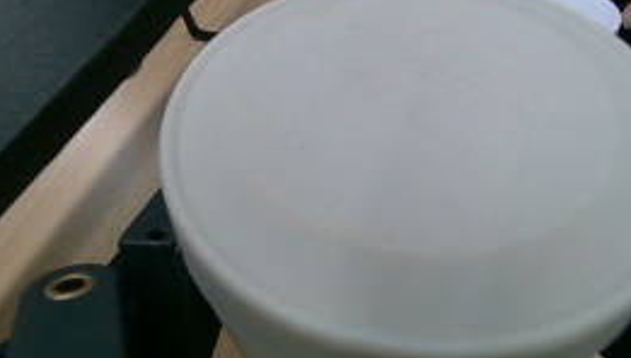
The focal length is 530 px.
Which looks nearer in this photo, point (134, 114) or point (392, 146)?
point (392, 146)

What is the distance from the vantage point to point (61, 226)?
1.310 feet

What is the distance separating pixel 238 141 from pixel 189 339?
3.3 centimetres

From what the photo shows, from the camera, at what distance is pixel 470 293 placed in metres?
0.056

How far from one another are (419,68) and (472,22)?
0.014m

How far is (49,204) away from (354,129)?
1.327ft

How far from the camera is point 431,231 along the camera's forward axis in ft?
0.198

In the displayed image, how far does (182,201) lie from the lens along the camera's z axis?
0.213 feet

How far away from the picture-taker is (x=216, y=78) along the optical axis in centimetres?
7.7

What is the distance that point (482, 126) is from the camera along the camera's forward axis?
2.72 inches

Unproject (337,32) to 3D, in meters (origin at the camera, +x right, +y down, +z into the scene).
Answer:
(0.003, -0.023, 0.082)

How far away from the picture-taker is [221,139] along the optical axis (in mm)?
70

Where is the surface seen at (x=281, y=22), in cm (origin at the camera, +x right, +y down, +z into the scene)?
(-0.5, -2.5, 8.4)

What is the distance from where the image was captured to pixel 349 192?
64mm

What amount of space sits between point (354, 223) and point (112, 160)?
414 mm

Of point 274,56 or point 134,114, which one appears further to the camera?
point 134,114

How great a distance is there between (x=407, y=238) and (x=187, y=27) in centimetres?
52.7

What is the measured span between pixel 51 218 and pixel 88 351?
385 mm

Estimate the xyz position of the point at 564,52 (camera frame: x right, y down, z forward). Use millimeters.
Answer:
(37, -19, 77)

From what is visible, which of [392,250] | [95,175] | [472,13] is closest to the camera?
[392,250]

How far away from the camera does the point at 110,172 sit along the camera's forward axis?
429mm

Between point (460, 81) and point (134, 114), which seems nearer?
point (460, 81)

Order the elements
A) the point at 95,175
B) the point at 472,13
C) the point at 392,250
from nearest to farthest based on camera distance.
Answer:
1. the point at 392,250
2. the point at 472,13
3. the point at 95,175
